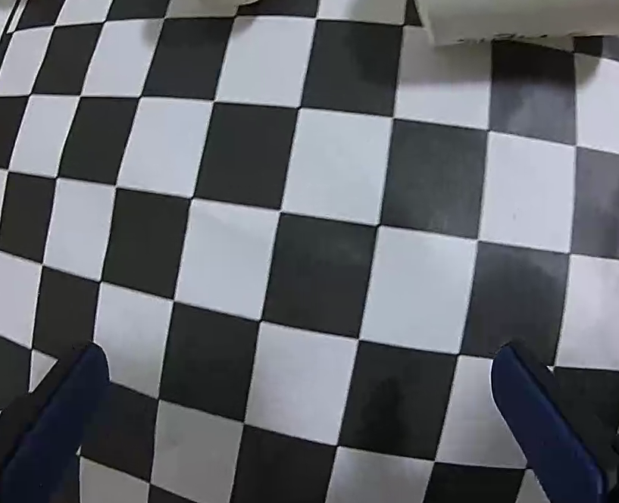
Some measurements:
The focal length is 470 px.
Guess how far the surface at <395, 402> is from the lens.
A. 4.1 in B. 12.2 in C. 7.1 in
C. 7.1 in
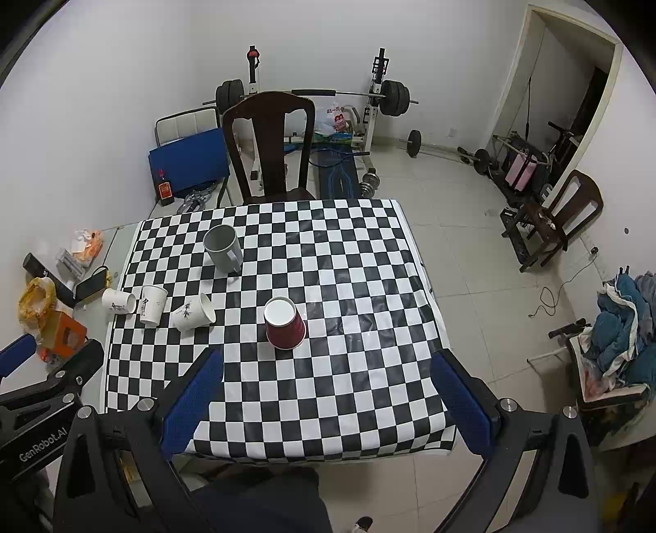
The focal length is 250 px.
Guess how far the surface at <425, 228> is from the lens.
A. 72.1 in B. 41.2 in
A. 72.1 in
